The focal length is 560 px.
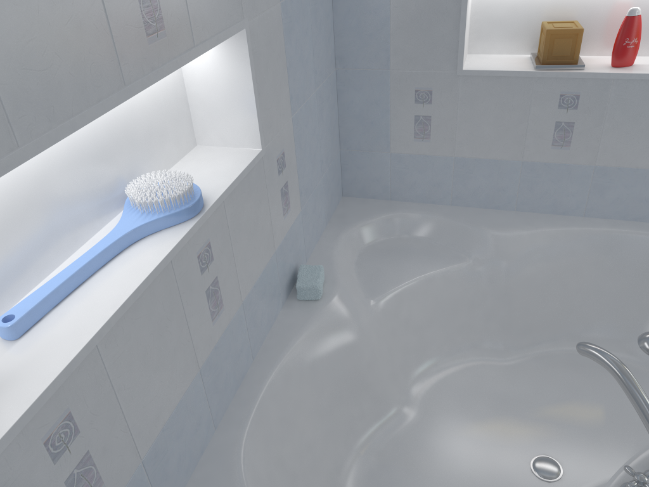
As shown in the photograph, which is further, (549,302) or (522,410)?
(549,302)

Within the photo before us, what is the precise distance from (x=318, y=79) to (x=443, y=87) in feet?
1.55

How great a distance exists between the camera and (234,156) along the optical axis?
1.50 m

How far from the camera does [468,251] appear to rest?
7.10ft

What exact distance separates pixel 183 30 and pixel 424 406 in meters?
1.48

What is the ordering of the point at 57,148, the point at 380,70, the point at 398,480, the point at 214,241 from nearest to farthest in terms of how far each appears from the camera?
1. the point at 57,148
2. the point at 214,241
3. the point at 398,480
4. the point at 380,70

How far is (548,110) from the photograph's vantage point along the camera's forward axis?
2.00 m

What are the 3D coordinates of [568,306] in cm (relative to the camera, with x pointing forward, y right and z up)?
(218, 95, -24)

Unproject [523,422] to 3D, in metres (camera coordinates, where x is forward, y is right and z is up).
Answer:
(1.91, 0.68, -0.61)

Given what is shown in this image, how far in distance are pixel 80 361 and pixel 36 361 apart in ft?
0.21

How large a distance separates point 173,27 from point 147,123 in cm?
33

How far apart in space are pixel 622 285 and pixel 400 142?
3.29ft

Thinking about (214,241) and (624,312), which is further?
(624,312)

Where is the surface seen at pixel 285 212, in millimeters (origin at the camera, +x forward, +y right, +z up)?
(1773, -123, 99)

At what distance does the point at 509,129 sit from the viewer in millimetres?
2076

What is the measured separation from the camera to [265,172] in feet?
5.20

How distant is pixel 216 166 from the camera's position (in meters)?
1.46

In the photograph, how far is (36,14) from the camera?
757 millimetres

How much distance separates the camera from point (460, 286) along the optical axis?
6.99 ft

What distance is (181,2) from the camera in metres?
1.09

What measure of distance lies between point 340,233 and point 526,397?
2.97 ft

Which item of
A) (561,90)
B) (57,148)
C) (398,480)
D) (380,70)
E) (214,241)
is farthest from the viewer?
(380,70)

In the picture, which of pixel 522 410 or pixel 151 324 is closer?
pixel 151 324
